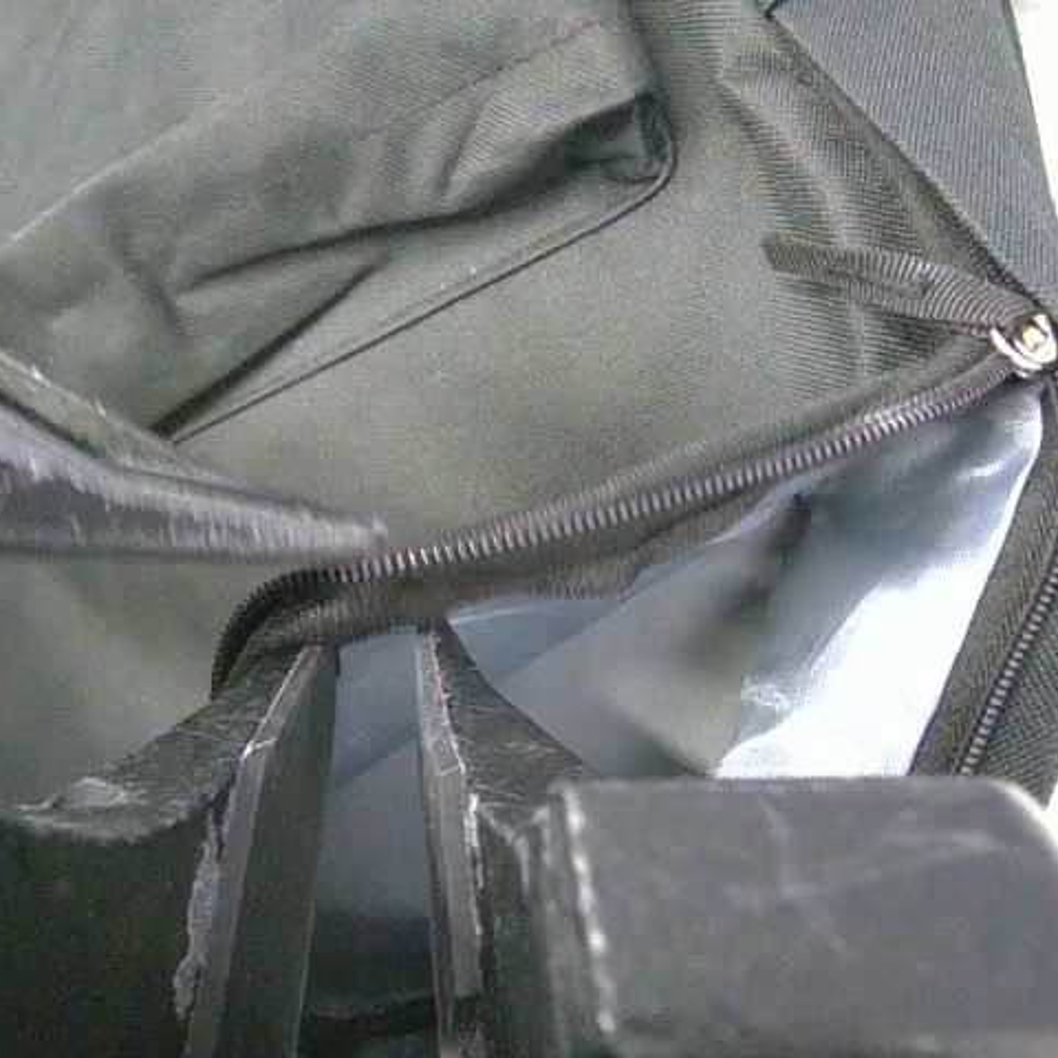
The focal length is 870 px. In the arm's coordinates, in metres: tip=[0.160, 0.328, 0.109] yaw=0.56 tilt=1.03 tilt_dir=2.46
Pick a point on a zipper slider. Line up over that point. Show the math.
Zipper slider: at (1032, 347)
Going straight down, the gripper lands at: (487, 622)
Gap right in the picture ≈ 0.101 m
Gap up in the picture ≈ 0.046 m
Picture right, in the arm's axes = (cos(yaw), sin(yaw)) = (cos(0.56), sin(0.56)) = (0.847, 0.531)
Picture up, in the arm's axes = (-sin(yaw), cos(yaw)) = (-0.531, 0.847)
Move = gap right · picture right + gap up · picture up = 0.101 · (0.847, 0.531) + 0.046 · (-0.531, 0.847) = (0.061, 0.093) m
Goal = tip + move = (0.160, 0.328) + (0.061, 0.093) = (0.221, 0.421) m
Distance to move = √(0.061² + 0.093²) = 0.111 m
Lined up before the move (within 0.02 m)? 0.111 ≥ 0.02, so no
